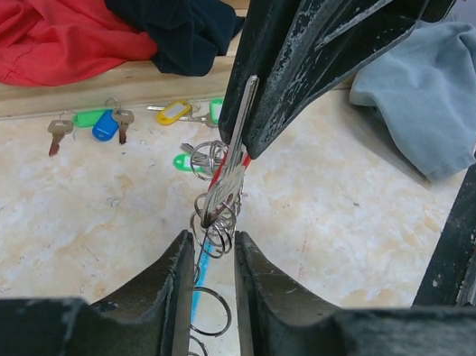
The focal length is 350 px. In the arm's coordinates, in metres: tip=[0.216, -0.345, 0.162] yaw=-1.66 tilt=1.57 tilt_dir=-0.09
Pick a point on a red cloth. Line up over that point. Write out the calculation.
Red cloth: at (55, 27)
Going straight down, the gripper lands at: (214, 240)
Offset right in the picture ≈ -0.151 m
Offset up in the picture ≈ 0.259 m
Picture right, in the arm's axes = (cos(yaw), sin(yaw)) = (cos(-1.66), sin(-1.66)) = (-0.089, -0.996)
Picture up, in the arm's axes = (-sin(yaw), cos(yaw)) = (0.996, -0.089)
Move = offset right · picture right + offset up · picture up = -0.151 · (-0.089, -0.996) + 0.259 · (0.996, -0.089) = (0.271, 0.127) m
New position = tip + move = (0.216, -0.345) + (0.271, 0.127) = (0.487, -0.218) m
Distance to move = √(0.271² + 0.127²) = 0.299 m
Lined up before moving (within 0.02 m)? 0.299 ≥ 0.02, so no
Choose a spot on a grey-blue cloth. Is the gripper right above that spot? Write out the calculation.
Grey-blue cloth: at (434, 87)
Going straight down, the gripper lands at: (214, 240)
Offset right in the picture ≈ 0.268 m
Offset up in the picture ≈ 0.283 m
Picture right, in the arm's axes = (cos(yaw), sin(yaw)) = (cos(-1.66), sin(-1.66)) = (-0.089, -0.996)
Picture up, in the arm's axes = (-sin(yaw), cos(yaw)) = (0.996, -0.089)
Move = offset right · picture right + offset up · picture up = 0.268 · (-0.089, -0.996) + 0.283 · (0.996, -0.089) = (0.258, -0.292) m
New position = tip + move = (0.216, -0.345) + (0.258, -0.292) = (0.474, -0.637) m
Distance to move = √(0.258² + (-0.292)²) = 0.390 m
Lined up (within 0.02 m)? 0.390 ≥ 0.02, so no
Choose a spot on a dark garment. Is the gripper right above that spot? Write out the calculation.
Dark garment: at (162, 13)
Going straight down, the gripper lands at: (214, 240)
Offset right in the picture ≈ -0.044 m
Offset up in the picture ≈ 0.218 m
Picture right, in the arm's axes = (cos(yaw), sin(yaw)) = (cos(-1.66), sin(-1.66)) = (-0.089, -0.996)
Picture up, in the arm's axes = (-sin(yaw), cos(yaw)) = (0.996, -0.089)
Move = offset right · picture right + offset up · picture up = -0.044 · (-0.089, -0.996) + 0.218 · (0.996, -0.089) = (0.221, 0.024) m
New position = tip + move = (0.216, -0.345) + (0.221, 0.024) = (0.437, -0.321) m
Distance to move = √(0.221² + 0.024²) = 0.222 m
Lined up (within 0.02 m)? 0.222 ≥ 0.02, so no
